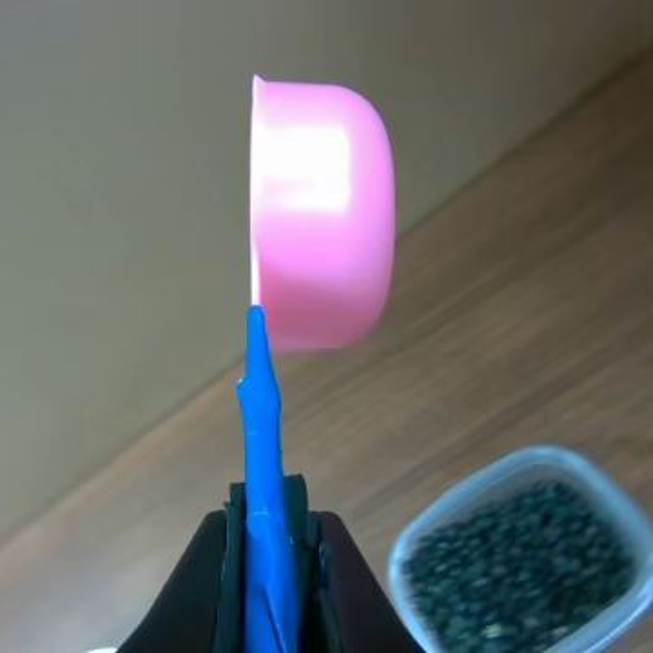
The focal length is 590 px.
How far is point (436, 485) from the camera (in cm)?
49.9
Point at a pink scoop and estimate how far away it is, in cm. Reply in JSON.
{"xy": [321, 153], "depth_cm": 13.8}
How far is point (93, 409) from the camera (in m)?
0.638
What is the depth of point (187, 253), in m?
0.557
